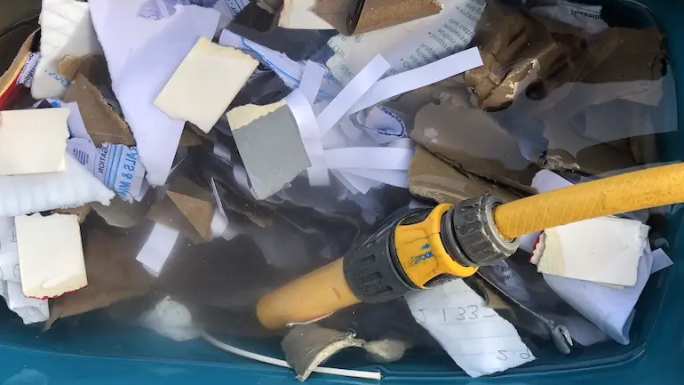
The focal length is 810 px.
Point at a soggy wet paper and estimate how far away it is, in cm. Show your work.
Position in the image: (413, 36)
Edge pixels: (330, 70), (486, 4)
Size in the image = √((486 − 330)² + (70 − 4)²) = 169 px
Real size ≈ 10.4 cm
Depth = focal length × real size / size in the image = 810 × 10.4 / 169 = 49.8 cm
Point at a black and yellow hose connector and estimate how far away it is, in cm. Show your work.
Position in the image: (393, 261)
Edge pixels: (257, 316), (492, 223)
Size in the image = √((492 − 257)² + (316 − 223)²) = 253 px
Real size ≈ 14.0 cm
Depth = focal length × real size / size in the image = 810 × 14.0 / 253 = 44.8 cm
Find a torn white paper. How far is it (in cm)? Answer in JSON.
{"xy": [147, 67], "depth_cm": 49.8}
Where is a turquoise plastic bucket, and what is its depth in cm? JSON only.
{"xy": [199, 380], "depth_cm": 49.3}
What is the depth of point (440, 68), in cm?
49.7
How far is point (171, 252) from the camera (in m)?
0.53
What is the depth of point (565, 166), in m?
0.49
